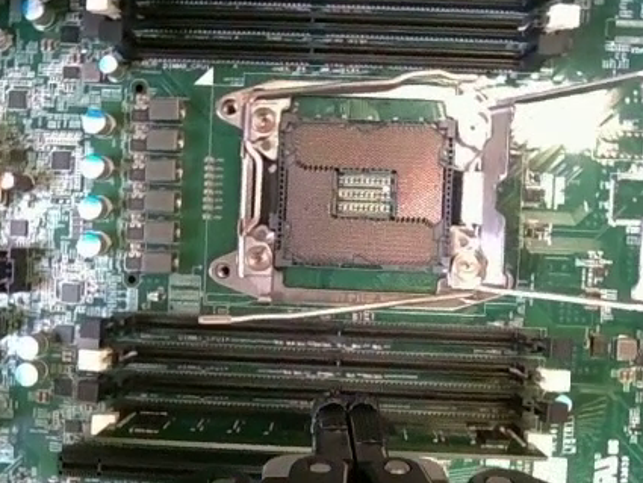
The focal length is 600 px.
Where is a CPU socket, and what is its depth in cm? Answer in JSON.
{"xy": [365, 196], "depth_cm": 20.3}
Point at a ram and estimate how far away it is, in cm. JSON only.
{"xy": [198, 420], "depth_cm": 19.7}
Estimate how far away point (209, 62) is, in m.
0.21
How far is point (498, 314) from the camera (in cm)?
20.3
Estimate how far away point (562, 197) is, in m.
0.20
